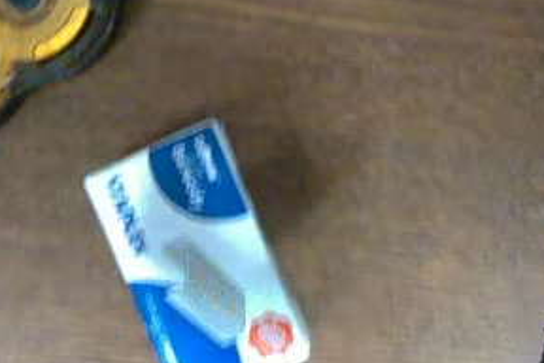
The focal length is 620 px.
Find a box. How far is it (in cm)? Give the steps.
Location: (221, 318)
Edges: (133, 292), (264, 237)
Apparent size = sqrt((264 - 133)**2 + (292 - 237)**2) = 142 px
Actual size ~ 2.9 cm
Distance from the camera = focal length * actual size / apparent size = 620 * 2.9 / 142 = 12.7 cm
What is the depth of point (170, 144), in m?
0.128
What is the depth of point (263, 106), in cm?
14.4
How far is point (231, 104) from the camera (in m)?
0.145
